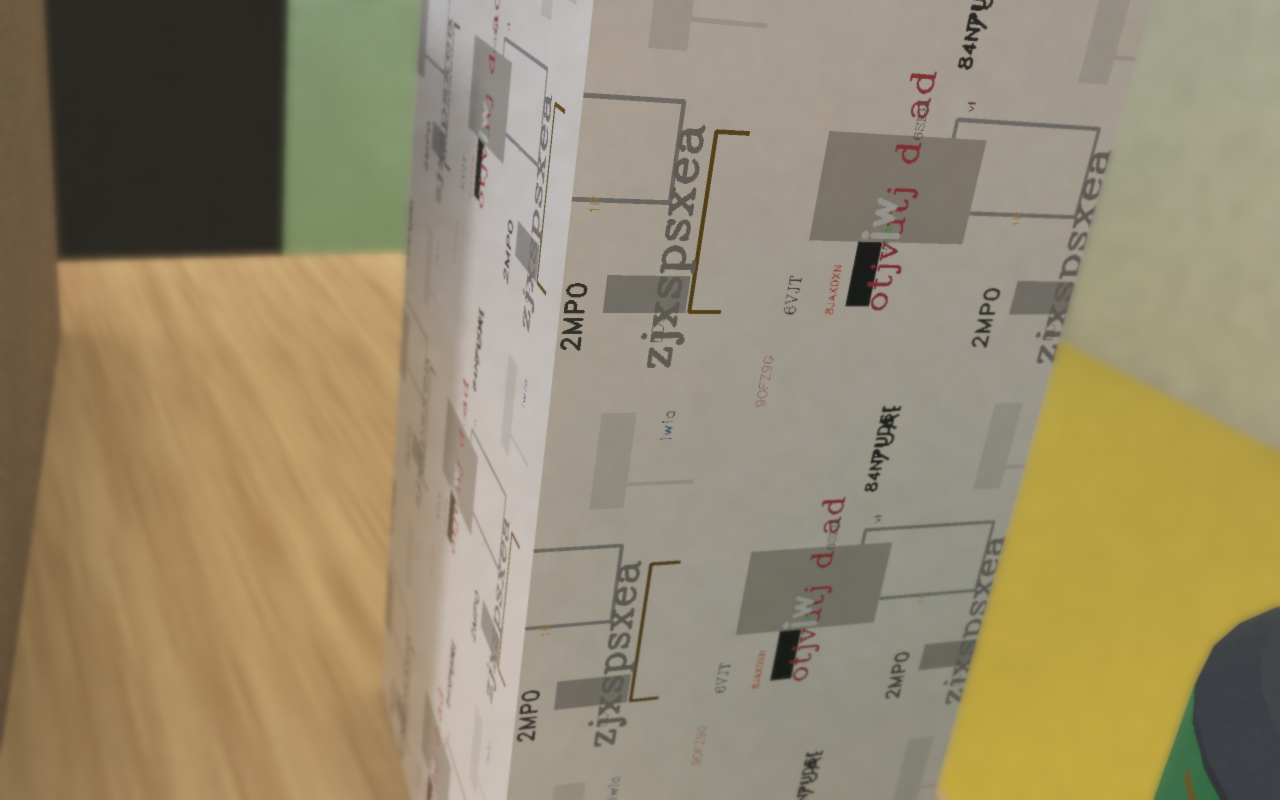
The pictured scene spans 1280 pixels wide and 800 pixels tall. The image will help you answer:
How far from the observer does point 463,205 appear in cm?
18.8

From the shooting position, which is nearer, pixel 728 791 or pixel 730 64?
pixel 730 64

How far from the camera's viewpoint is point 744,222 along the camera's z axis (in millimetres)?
147

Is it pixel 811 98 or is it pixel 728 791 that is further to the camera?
pixel 728 791

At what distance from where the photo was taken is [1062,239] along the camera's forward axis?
6.43 inches

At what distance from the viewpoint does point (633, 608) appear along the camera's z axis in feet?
0.54

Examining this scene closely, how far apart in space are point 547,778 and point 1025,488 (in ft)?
7.72

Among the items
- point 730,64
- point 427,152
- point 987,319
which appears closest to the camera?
point 730,64

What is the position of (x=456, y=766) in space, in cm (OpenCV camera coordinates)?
(-2.9, 5.7, 20.0)

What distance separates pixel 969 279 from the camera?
161 mm

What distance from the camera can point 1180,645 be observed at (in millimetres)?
1954

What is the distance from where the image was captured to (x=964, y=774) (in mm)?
1602

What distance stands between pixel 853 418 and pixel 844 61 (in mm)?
45

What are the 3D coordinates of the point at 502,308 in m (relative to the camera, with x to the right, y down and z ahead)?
(-0.018, -0.012, 0.168)

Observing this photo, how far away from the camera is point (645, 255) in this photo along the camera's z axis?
145 mm

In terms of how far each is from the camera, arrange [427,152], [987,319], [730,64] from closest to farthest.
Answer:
[730,64] → [987,319] → [427,152]

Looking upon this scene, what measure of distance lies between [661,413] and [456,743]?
7.6cm

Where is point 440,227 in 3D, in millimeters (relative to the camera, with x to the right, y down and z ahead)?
(-32, -27, 203)

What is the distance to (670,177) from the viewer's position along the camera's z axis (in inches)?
5.59

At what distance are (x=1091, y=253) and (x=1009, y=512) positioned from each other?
316.3cm

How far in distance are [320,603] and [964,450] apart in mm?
173

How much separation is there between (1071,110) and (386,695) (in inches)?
6.95
